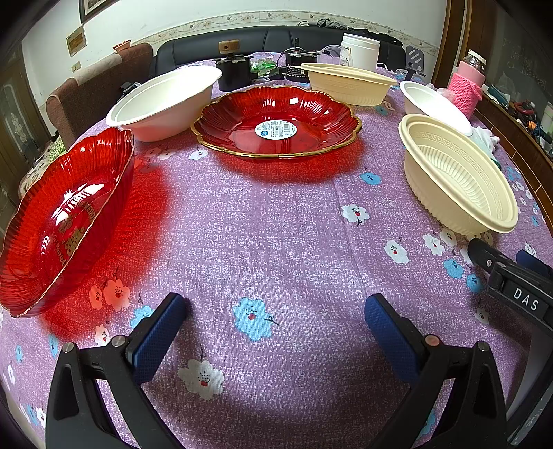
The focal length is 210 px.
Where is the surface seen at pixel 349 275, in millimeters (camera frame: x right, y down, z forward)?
(44, 25, 119)

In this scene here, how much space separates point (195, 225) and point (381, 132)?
229 mm

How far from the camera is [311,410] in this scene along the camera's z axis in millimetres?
77

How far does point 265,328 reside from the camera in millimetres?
103

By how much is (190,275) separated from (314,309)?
2.92 inches

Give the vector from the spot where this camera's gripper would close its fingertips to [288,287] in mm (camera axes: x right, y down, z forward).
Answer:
(8, -4, -15)

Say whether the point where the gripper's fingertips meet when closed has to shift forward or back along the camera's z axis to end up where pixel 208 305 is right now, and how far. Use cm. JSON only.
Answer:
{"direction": "back", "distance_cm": 2.1}

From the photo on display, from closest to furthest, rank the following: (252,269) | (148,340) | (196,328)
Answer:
(148,340) → (196,328) → (252,269)

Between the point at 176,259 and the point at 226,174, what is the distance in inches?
3.16

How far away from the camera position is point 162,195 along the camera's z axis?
15.5 cm

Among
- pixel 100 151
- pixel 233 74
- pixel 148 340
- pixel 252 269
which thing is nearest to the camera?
pixel 148 340

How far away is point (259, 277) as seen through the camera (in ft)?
0.391

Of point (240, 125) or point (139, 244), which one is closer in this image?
point (139, 244)

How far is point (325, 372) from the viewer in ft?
0.291

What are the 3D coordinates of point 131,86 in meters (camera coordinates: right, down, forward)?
(-0.915, -0.929, 0.867)

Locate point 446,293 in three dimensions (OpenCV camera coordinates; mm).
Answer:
(119, 42, 108)

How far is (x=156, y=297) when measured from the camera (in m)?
0.110

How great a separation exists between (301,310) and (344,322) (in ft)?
0.081

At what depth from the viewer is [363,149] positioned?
0.626 ft

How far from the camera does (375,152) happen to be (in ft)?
0.618

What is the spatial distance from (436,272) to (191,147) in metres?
0.242

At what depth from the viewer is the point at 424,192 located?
13.3 centimetres

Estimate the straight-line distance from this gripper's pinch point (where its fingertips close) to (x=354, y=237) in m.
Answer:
0.062

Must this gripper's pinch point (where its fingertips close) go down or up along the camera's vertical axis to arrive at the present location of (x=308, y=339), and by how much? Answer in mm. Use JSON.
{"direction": "down", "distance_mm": 20}

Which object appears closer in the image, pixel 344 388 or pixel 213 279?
pixel 344 388

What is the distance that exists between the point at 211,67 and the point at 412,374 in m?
0.333

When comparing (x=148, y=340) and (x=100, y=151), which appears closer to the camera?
(x=148, y=340)
